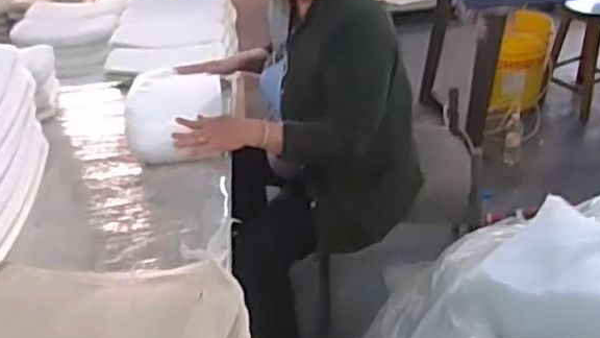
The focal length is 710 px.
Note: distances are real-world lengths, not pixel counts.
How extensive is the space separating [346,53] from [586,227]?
0.68m

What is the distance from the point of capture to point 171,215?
4.625 ft

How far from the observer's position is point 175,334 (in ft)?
2.74

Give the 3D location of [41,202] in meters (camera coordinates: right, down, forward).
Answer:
(-0.537, 0.073, 1.496)

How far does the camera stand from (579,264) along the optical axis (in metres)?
1.38

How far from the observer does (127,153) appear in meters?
1.66

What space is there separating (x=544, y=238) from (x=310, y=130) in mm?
642

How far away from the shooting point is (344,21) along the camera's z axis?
1672 mm

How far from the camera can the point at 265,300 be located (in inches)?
74.57

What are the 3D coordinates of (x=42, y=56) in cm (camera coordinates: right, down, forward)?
(-64.3, -27.6, 183.3)

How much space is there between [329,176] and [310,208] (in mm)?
94

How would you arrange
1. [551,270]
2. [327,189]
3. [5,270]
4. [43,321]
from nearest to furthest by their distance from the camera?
[43,321], [5,270], [551,270], [327,189]

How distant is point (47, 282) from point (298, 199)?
0.96 metres

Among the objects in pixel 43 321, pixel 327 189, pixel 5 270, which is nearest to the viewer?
pixel 43 321

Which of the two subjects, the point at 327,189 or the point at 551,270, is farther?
the point at 327,189

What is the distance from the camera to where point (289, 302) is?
73.92 inches

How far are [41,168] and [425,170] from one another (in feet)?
3.33

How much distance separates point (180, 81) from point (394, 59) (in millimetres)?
541

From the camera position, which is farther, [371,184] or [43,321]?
[371,184]

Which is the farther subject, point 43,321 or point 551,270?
point 551,270

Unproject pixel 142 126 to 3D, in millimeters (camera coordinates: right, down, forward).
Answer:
(-358, -93, 1646)

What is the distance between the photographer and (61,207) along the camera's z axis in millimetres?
1472

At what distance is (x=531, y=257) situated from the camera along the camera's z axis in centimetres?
143.3
